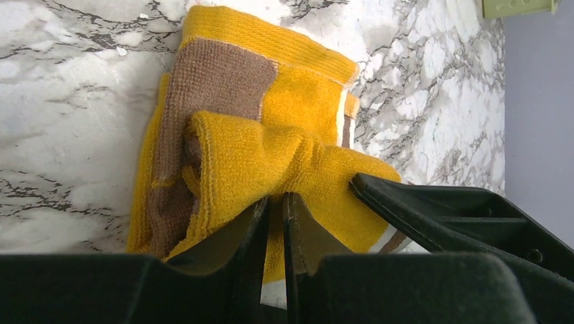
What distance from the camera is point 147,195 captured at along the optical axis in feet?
0.40

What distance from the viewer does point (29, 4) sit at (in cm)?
10.2

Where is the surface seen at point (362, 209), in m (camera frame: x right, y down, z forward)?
(0.036, 0.023, 0.156)

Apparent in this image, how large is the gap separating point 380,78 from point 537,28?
552 millimetres

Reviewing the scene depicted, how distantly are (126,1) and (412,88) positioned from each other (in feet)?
0.88

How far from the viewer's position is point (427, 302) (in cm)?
3.1

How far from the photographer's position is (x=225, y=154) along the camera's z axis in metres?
0.11

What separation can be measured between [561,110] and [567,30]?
14.5 cm

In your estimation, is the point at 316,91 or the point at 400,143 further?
the point at 400,143

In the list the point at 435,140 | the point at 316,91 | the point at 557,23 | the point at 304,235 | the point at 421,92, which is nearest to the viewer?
the point at 304,235

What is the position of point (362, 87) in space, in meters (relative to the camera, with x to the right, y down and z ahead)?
(0.059, -0.058, 0.247)

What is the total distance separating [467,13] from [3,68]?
1.658 ft

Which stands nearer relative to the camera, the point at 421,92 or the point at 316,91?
the point at 316,91

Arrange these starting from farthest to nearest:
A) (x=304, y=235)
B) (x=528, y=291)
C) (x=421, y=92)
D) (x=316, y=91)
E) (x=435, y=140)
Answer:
(x=435, y=140)
(x=421, y=92)
(x=316, y=91)
(x=528, y=291)
(x=304, y=235)

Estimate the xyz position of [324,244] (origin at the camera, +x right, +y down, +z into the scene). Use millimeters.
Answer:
(10, 22, 85)

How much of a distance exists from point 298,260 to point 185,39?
9.7 centimetres

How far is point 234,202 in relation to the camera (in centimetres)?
11.0

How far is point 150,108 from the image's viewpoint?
131 millimetres

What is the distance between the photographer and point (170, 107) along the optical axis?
12.0cm

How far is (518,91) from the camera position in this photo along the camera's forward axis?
0.64 meters

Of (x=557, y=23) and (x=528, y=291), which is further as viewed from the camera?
(x=557, y=23)

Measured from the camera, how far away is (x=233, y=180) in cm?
11.0

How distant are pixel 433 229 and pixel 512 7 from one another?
0.49m
